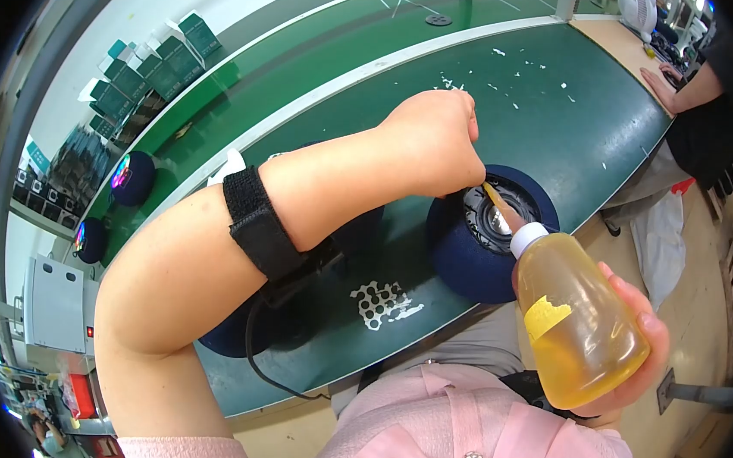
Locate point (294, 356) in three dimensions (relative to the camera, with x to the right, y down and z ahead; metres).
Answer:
(-0.091, 0.157, 0.293)

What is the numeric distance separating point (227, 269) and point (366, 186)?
7.8cm

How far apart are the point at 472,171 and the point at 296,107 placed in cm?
38.2

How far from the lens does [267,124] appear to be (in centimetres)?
42.9

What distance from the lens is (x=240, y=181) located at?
0.379 feet

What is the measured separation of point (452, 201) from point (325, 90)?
0.341 m

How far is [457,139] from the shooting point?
0.142 metres

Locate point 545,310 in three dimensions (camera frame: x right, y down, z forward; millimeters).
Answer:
(91, 41, 107)

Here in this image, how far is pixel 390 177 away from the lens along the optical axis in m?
0.128

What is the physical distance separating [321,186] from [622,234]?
138.8 cm

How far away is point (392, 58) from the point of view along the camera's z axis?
0.423 m

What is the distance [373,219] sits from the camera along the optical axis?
32.4cm

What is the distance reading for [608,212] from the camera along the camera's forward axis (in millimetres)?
797

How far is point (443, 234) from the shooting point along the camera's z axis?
0.724 feet

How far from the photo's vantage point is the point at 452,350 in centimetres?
40.2

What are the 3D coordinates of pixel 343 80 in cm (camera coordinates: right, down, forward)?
(-4.4, -26.9, 42.6)

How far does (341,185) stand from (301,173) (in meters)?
0.019
